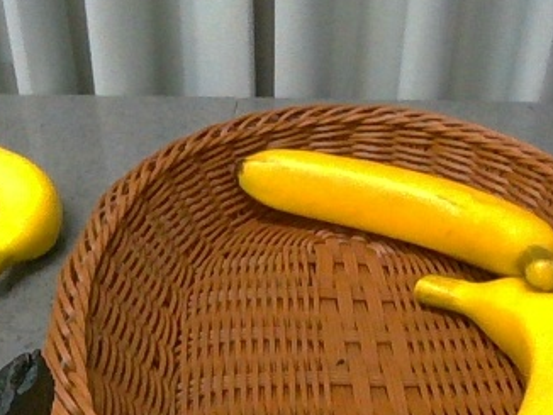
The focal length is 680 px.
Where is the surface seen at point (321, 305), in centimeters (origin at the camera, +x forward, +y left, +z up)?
(34.5, -2.3, -5.0)

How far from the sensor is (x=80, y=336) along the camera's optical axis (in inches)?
9.48

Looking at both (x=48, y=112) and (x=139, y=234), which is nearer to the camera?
(x=139, y=234)

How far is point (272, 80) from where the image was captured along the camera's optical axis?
2.139 feet

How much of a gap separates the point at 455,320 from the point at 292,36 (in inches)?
14.14

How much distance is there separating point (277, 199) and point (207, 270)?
59 mm

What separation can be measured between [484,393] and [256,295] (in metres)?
0.120

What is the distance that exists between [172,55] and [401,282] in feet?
1.249

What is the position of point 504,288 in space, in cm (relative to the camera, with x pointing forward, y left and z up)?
(31.3, -10.4, -3.7)

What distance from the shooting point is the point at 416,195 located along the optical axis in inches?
14.44

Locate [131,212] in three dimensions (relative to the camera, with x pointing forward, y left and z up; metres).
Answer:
(0.330, 0.071, -0.003)

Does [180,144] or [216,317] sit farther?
[180,144]

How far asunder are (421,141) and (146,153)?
219 mm

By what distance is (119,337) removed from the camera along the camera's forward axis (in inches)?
11.09

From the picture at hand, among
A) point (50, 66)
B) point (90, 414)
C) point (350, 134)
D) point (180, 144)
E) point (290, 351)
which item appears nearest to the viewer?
point (90, 414)

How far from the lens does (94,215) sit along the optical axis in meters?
0.317

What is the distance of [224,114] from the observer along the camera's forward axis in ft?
1.958

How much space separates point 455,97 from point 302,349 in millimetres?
418

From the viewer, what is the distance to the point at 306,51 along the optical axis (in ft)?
2.054

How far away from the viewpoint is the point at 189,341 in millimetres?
318

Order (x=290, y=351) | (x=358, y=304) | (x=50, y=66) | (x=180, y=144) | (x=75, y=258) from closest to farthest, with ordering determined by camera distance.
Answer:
1. (x=75, y=258)
2. (x=290, y=351)
3. (x=358, y=304)
4. (x=180, y=144)
5. (x=50, y=66)

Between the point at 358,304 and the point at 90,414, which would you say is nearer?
the point at 90,414

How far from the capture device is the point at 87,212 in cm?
44.3
